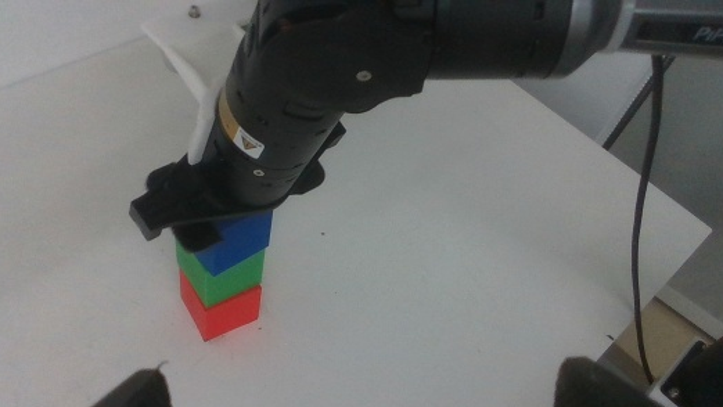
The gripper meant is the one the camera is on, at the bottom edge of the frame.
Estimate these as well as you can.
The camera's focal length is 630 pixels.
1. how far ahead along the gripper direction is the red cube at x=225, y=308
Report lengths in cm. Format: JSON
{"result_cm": 34.3}
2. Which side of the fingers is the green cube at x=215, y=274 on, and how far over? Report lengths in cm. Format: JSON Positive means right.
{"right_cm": -9.4}
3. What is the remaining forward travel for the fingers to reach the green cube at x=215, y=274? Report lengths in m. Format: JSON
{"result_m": 0.309}
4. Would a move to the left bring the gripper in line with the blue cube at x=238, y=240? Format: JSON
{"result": true}
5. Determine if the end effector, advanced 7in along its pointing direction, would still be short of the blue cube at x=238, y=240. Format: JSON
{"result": true}
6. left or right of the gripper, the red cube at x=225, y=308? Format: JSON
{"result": "left"}
